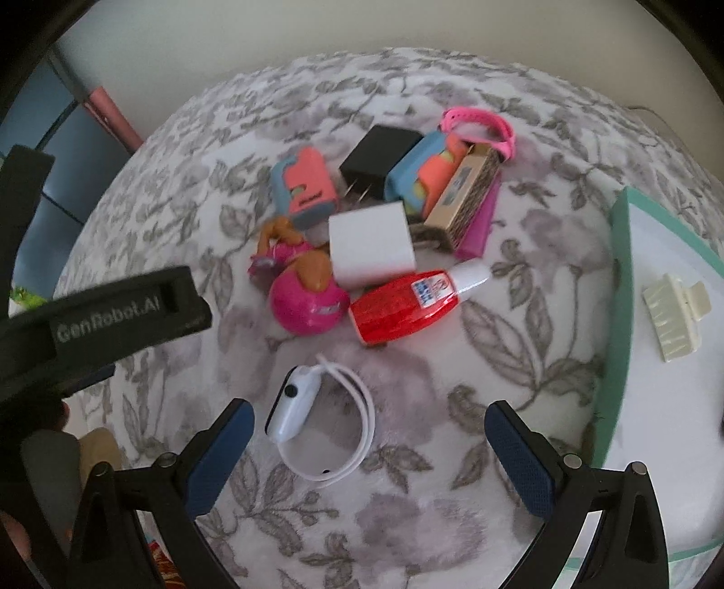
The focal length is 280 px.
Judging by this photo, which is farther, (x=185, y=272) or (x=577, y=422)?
(x=577, y=422)

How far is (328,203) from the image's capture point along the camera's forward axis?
17.0 cm

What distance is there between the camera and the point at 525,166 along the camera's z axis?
168 mm

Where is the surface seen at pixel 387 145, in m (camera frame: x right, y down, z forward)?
(0.014, -0.117, 0.162)

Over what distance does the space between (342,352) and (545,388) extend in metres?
0.113

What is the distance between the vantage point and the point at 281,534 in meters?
0.121

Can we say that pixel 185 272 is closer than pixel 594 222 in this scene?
Yes

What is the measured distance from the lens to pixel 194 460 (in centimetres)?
6.3

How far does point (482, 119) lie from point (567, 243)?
0.413 feet

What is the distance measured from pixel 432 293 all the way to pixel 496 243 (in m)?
0.063

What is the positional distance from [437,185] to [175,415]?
0.772ft

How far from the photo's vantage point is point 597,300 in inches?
5.04

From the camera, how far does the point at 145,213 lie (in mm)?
267

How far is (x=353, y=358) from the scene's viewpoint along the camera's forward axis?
149 mm

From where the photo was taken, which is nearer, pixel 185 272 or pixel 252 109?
pixel 185 272

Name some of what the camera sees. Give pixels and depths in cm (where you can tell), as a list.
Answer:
- teal-rimmed tray (617,290)
- pink band (485,120)
- patterned box (466,192): 13.5 cm
- red glue bottle (407,304): 13.2 cm
- black charger (378,156): 16.1 cm
- white smartwatch (316,416): 14.3 cm

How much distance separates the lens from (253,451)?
0.142 metres

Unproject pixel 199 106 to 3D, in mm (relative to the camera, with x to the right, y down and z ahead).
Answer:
(-373, -473, 397)
